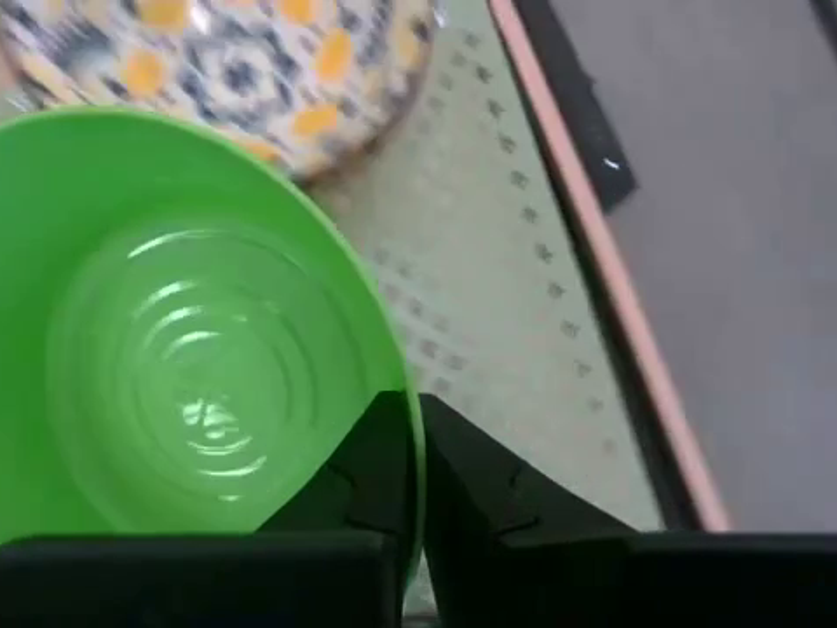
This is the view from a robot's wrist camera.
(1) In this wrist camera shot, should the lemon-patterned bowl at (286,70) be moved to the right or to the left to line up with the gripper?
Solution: right
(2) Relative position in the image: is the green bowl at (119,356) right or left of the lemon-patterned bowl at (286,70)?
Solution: left
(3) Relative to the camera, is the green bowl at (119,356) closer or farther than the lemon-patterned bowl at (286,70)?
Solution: closer
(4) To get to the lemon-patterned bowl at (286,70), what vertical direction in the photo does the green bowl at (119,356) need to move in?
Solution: up
